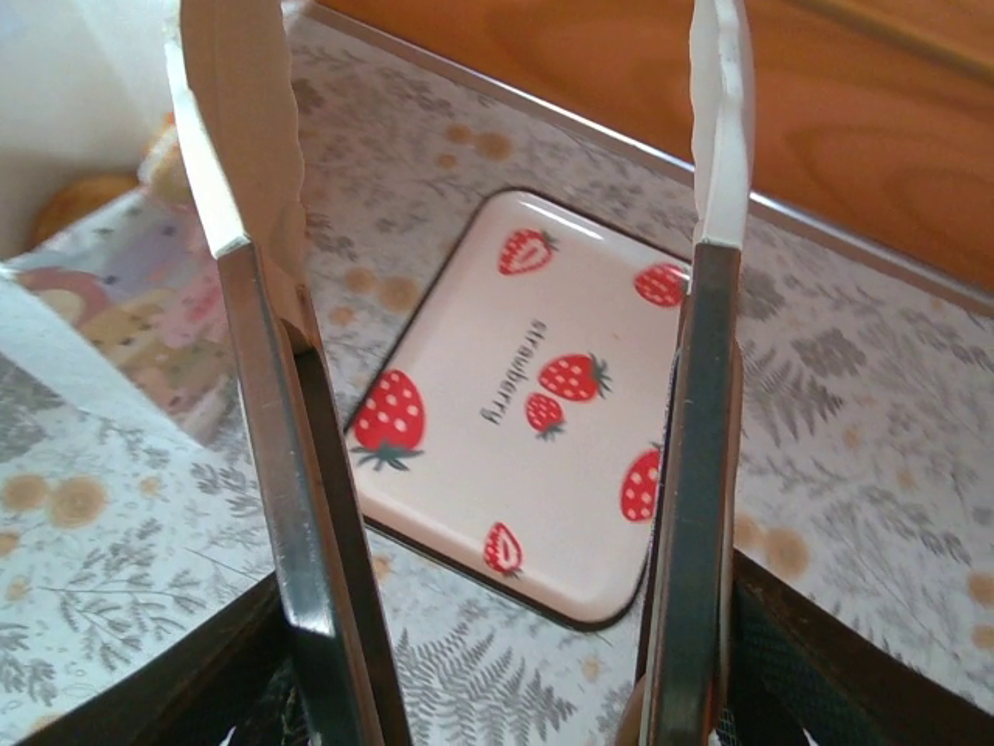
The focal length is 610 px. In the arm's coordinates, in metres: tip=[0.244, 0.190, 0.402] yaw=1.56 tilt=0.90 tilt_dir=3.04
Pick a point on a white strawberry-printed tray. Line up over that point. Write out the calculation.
White strawberry-printed tray: pixel (505, 435)
Spot straight below the gripper: (452, 638)
Offset right in the picture ~ 0.042 m
Offset up in the picture ~ 0.158 m
Picture right, in the arm's axes = (cos(yaw), sin(yaw)) = (cos(1.56), sin(1.56)) = (0.011, 1.000)
Picture up, in the arm's axes = (-sin(yaw), cos(yaw)) = (-1.000, 0.011)
Move = offset right * picture right + offset up * picture up = 0.042 * (0.011, 1.000) + 0.158 * (-1.000, 0.011) = (-0.158, 0.044) m
Target = tip + move = (0.244, 0.190) + (-0.158, 0.044) = (0.086, 0.234) m
Distance to move = sqrt((-0.158)**2 + 0.044**2) = 0.164 m
Lined up before the move (within 0.02 m)? 0.164 >= 0.02, so no
